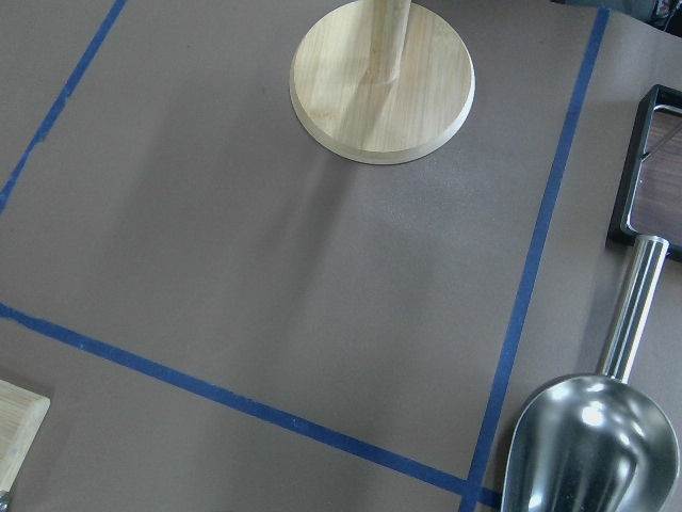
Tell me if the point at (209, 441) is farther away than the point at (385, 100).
No
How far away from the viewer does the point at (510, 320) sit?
The distance from the camera to the point at (510, 320) comes out to 13.9 inches.
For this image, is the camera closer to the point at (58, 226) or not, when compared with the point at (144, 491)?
No
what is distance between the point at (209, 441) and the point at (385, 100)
The distance from the point at (209, 441) to the point at (385, 100) is 11.1 inches.
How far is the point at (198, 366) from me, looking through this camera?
The point at (198, 366) appears at a camera distance of 13.7 inches.
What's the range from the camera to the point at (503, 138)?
In camera coordinates, the point at (503, 138) has a depth of 15.4 inches.
